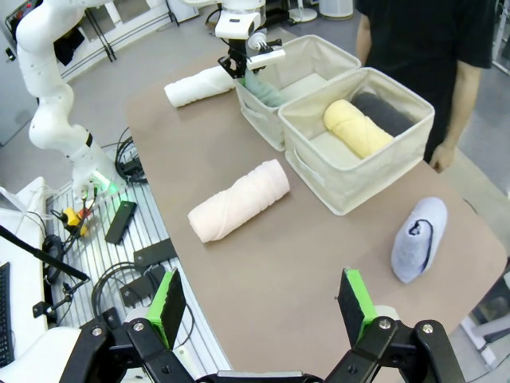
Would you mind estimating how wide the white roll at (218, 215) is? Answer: My estimate is 7.3cm.
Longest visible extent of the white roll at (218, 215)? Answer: around 21.2cm
